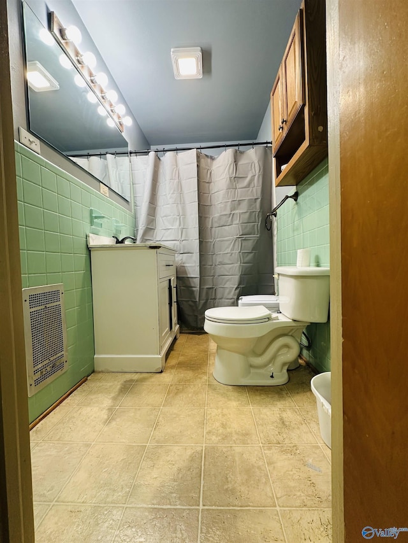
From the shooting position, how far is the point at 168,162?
2.29 metres

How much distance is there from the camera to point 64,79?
55.2 inches

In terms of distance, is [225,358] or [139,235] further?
[139,235]

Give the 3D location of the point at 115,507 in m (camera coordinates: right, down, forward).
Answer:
(-0.26, 0.70, 0.68)

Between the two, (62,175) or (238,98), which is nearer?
(62,175)

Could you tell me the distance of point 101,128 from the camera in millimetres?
1862

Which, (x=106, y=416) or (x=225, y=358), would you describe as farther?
(x=225, y=358)

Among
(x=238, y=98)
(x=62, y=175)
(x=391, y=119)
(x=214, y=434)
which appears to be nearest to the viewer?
(x=391, y=119)

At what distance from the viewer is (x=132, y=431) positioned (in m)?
0.99

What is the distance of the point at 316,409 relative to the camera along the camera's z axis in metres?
1.13

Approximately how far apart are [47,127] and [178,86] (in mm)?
1342

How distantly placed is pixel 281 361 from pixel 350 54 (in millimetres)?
1346

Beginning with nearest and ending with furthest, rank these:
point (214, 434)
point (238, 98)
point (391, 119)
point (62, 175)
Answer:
point (391, 119)
point (214, 434)
point (62, 175)
point (238, 98)

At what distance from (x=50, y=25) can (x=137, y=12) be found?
1.81ft

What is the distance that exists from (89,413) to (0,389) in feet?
3.00

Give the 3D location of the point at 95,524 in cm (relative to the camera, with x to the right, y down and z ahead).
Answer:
(-30, 70, 64)

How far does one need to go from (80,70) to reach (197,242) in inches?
59.1

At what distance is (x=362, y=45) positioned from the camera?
1.24 ft

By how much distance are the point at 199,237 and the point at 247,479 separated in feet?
6.20

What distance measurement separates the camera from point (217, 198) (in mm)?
2324

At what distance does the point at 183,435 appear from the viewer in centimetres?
96

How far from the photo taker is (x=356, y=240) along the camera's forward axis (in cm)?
39

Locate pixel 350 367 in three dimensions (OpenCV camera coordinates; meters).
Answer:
(0.26, 0.17, 0.41)
